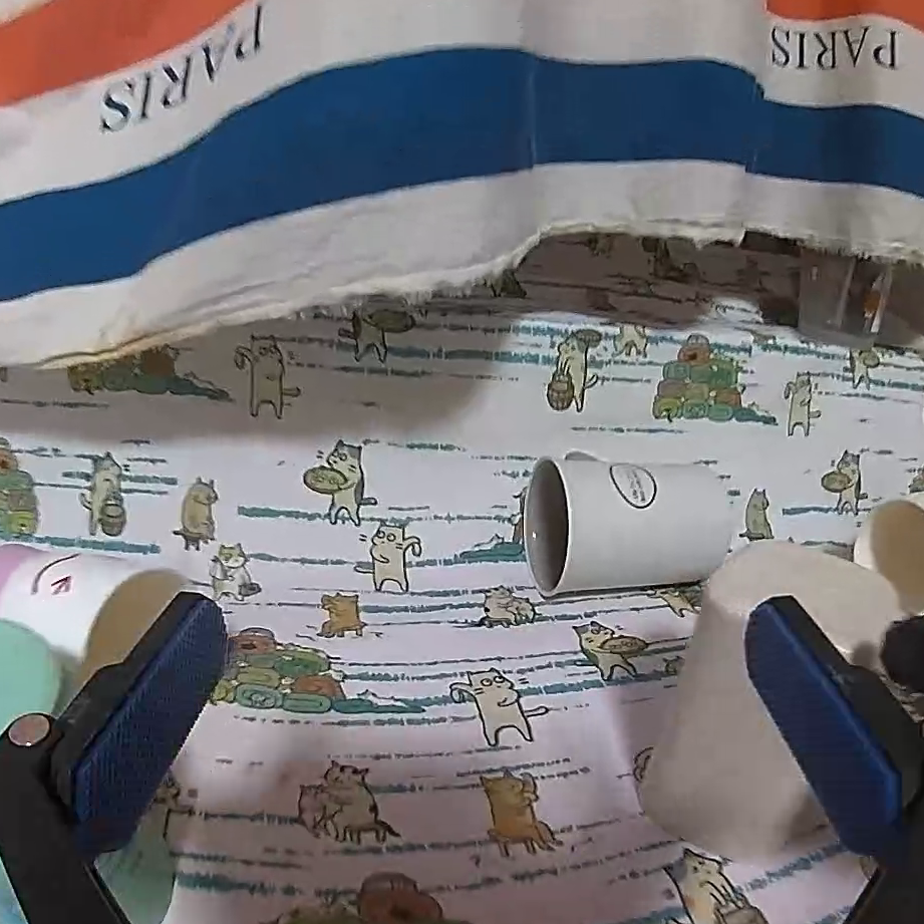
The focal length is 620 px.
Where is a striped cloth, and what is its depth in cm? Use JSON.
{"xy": [63, 54], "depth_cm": 26.1}
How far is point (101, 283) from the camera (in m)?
0.27
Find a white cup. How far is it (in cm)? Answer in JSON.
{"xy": [604, 526], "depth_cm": 32.3}
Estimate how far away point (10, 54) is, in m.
0.25
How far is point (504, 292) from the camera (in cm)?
46.1
